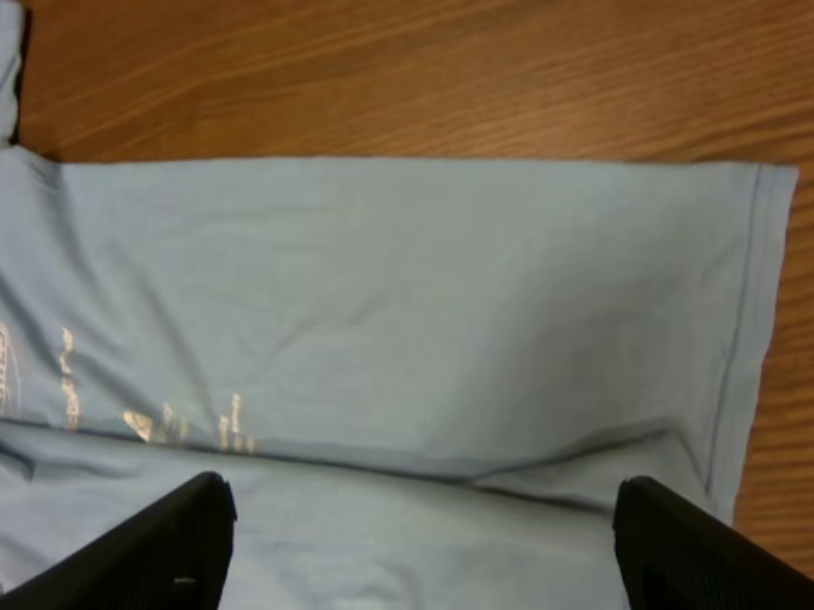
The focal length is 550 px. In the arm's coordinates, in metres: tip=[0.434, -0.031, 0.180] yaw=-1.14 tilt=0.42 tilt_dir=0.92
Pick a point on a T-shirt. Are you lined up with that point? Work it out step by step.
T-shirt: pixel (433, 341)
Where the gripper would land: (499, 349)
Offset right in the image ≈ -0.034 m
Offset up in the image ≈ 0.002 m
Image right, in the arm's axes = (cos(yaw), sin(yaw)) = (cos(-1.14), sin(-1.14)) = (0.418, -0.909)
Image up, in the arm's axes = (-sin(yaw), cos(yaw)) = (0.909, 0.418)
Move = offset right × image right + offset up × image up = -0.034 × (0.418, -0.909) + 0.002 × (0.909, 0.418) = (-0.012, 0.032) m
Goal = tip + move = (0.434, -0.031) + (-0.012, 0.032) = (0.422, 0.001) m
Length of the move = √((-0.012)² + 0.032²) = 0.034 m
Lined up (within 0.02 m)? 0.034 ≥ 0.02, so no
